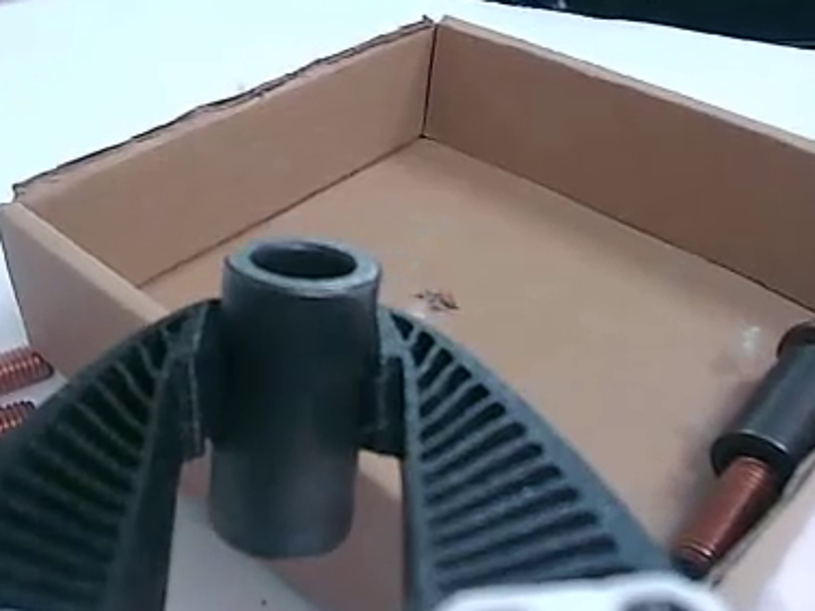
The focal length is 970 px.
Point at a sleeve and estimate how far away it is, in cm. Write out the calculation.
Pixel: (297, 426)
Edges: (290, 240), (290, 558)
Size in pixels = 558 - 240 = 318 px
Physical size ≈ 3.9 cm
Depth = focal length * physical size / size in pixels = 970 * 3.9 / 318 = 11.9 cm
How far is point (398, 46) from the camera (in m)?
0.293
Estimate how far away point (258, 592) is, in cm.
18.0
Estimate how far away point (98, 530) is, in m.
0.083
